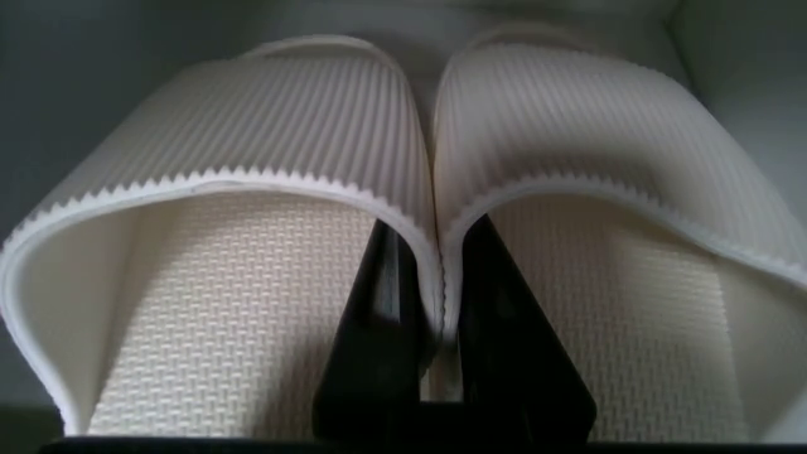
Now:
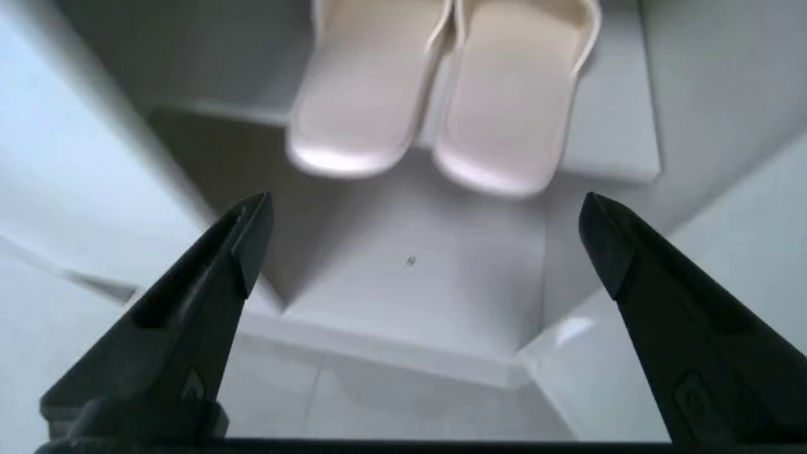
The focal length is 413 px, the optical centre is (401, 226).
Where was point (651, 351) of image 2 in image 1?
on the gripper
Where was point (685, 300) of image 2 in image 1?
on the gripper
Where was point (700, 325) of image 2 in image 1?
on the gripper
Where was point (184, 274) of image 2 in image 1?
on the gripper
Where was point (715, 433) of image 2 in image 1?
on the gripper
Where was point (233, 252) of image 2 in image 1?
on the gripper
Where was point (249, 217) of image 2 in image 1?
on the gripper
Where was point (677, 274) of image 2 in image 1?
on the gripper
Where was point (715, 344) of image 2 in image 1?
on the gripper
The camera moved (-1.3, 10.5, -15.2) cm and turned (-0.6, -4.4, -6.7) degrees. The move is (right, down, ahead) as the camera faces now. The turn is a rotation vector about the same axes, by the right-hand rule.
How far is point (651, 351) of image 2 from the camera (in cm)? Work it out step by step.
Match in image 1: it moves with the camera, so can't triangulate
Depth ≈ 9.2 cm
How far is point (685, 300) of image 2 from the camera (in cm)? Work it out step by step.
Match in image 1: it moves with the camera, so can't triangulate
Depth ≈ 8.2 cm
